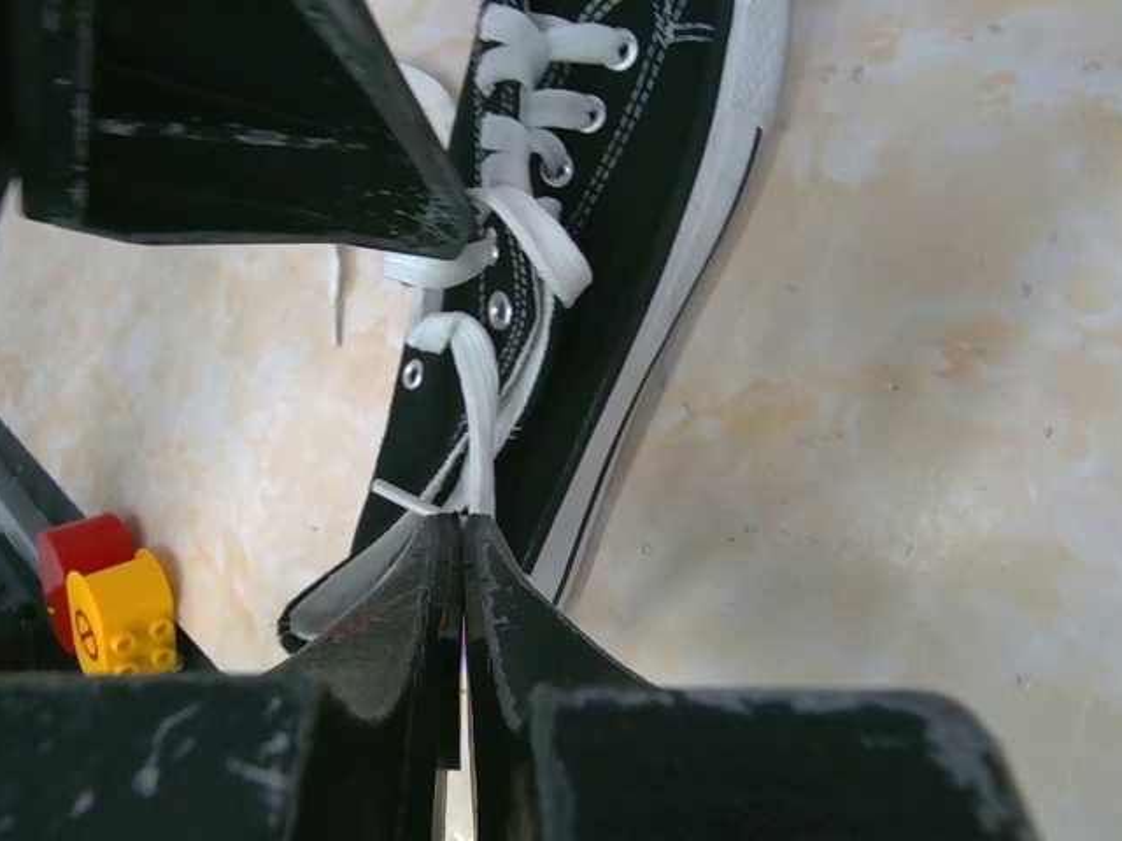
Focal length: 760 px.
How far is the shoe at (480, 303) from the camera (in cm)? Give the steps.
Real span ≈ 7.6 cm
Endpoints: (385, 268), (651, 367)
Span in the image = √((651 − 385)² + (367 − 268)²) = 284 px
Distance = focal length × real span ÷ span in the image = 760 × 7.6 ÷ 284 = 20.3 cm
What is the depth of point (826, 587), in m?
0.176
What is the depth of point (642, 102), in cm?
18.8
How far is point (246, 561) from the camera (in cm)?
31.2
